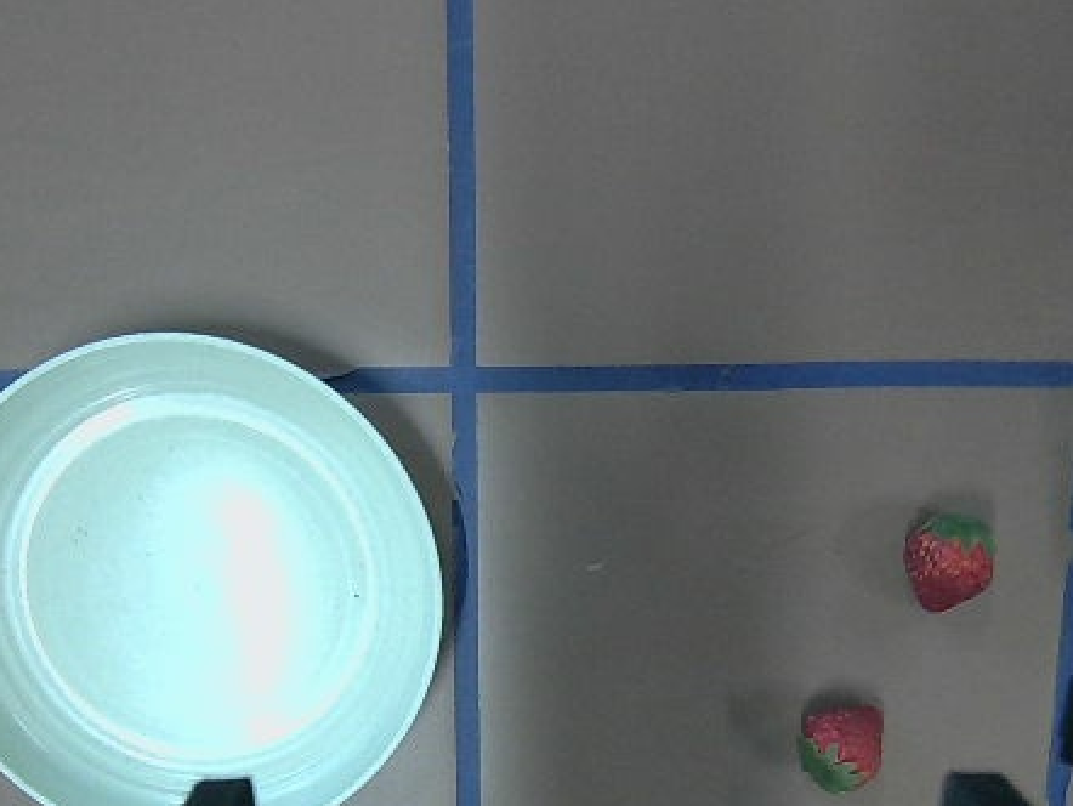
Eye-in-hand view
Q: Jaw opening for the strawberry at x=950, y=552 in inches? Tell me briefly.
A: Probably around 1.2 inches.
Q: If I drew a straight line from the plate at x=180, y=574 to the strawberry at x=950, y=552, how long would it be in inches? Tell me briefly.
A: About 11.4 inches apart.
